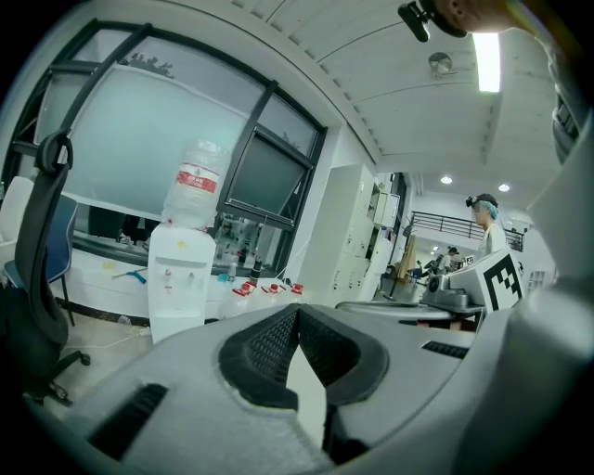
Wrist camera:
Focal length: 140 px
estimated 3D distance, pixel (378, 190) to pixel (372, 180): 0.8 feet
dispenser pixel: (178, 283)
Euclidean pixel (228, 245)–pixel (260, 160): 3.3 feet
